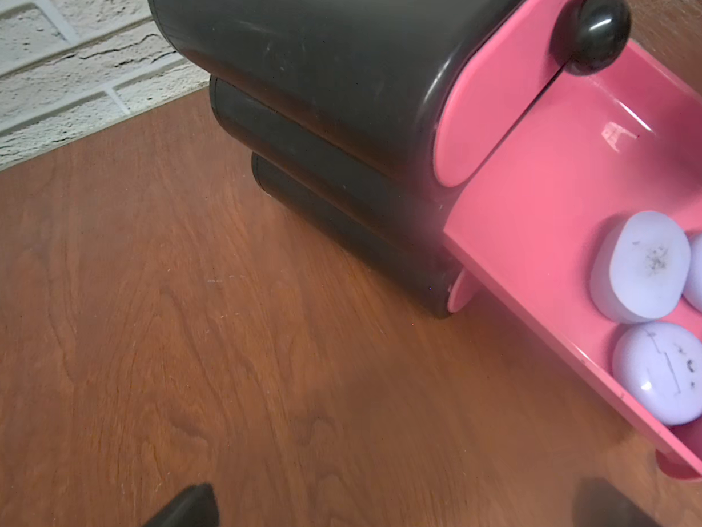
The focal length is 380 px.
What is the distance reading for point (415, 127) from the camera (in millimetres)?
134

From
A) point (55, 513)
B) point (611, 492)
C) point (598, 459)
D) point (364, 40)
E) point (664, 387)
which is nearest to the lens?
point (611, 492)

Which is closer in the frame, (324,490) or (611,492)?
(611,492)

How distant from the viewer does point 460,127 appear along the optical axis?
0.136 metres

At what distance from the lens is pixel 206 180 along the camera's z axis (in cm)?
40.5

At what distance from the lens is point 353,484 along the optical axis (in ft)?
0.781

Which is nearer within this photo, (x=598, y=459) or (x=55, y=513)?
(x=598, y=459)

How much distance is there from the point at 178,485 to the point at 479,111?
0.923 feet

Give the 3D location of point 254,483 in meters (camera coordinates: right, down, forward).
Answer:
(-0.061, 0.133, 0.255)

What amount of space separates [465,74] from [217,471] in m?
0.266

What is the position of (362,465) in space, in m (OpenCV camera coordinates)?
(0.008, 0.120, 0.242)

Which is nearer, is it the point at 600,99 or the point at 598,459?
the point at 598,459

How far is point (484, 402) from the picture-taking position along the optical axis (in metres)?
0.239

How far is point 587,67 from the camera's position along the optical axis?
15.5cm

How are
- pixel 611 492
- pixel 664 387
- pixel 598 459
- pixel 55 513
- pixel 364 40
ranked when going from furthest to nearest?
pixel 55 513 > pixel 598 459 > pixel 664 387 > pixel 364 40 > pixel 611 492

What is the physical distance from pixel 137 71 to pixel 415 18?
47.3 cm

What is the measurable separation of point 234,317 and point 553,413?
9.54 inches

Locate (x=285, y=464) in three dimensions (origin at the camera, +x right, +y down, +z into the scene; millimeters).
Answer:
(-41, 123, 255)

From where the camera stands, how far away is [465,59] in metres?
0.124

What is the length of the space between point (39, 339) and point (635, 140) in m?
0.483

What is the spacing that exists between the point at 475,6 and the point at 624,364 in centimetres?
17.1

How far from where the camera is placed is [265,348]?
29.9 cm

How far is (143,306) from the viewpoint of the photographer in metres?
0.349
